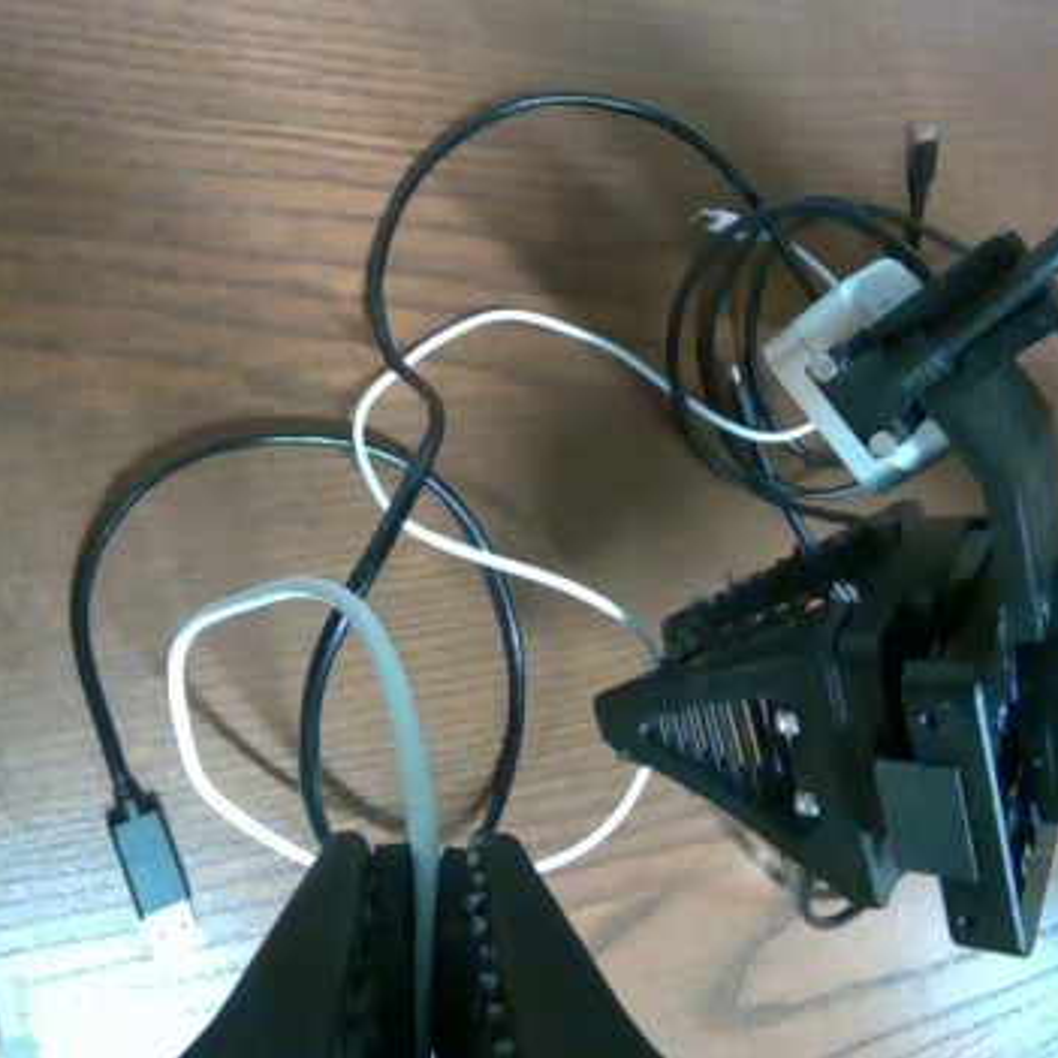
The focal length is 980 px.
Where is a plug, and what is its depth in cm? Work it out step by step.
Position in the image: (140, 830)
Edge pixels: (130, 800), (180, 952)
Apparent span = sqrt((180 - 130)^2 + (952 - 800)^2) = 160 px
Real span: about 4.5 cm
Distance from the camera = focal length * real span / apparent span = 980 * 4.5 / 160 = 27.6 cm
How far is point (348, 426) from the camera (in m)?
0.314
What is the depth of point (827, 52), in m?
0.435
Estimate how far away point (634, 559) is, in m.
0.355
